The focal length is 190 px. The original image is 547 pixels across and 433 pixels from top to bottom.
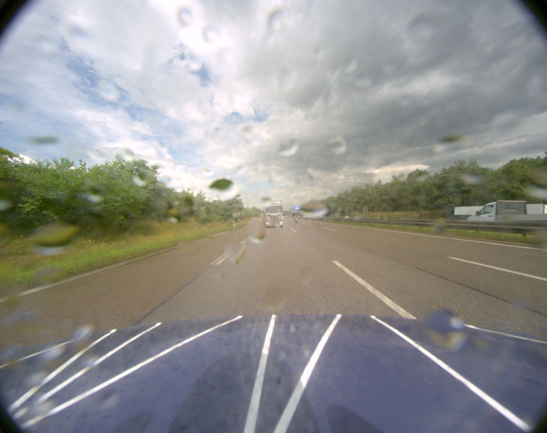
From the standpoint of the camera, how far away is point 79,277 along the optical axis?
245 inches

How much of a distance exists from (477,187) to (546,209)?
49355 mm

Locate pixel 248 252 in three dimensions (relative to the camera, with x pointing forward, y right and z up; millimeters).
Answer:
(8966, -1199, -1593)

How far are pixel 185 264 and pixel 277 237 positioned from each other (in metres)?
8.78

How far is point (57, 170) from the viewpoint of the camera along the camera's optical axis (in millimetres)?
10484

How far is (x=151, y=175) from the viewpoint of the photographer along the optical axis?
74.4 feet

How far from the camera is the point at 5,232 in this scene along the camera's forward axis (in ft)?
31.7

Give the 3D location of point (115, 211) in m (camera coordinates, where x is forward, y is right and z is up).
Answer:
(14.61, -12.08, 0.56)

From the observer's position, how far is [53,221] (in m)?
11.4

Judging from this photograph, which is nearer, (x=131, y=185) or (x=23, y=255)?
(x=23, y=255)

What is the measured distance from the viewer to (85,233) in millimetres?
13250

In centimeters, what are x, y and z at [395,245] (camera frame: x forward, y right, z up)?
(972, 614, -133)

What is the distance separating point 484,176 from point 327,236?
219 feet

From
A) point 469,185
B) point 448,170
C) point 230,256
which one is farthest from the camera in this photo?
point 448,170

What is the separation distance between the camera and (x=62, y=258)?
9.42 metres

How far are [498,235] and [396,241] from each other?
6.28m

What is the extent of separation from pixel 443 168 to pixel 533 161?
857 inches

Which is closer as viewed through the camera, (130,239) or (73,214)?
(73,214)

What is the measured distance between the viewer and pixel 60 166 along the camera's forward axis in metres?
11.1

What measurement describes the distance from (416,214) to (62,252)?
87.7 metres

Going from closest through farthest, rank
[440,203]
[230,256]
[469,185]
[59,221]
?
[230,256]
[59,221]
[469,185]
[440,203]

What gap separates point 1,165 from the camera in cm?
915

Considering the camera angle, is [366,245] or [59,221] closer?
[366,245]
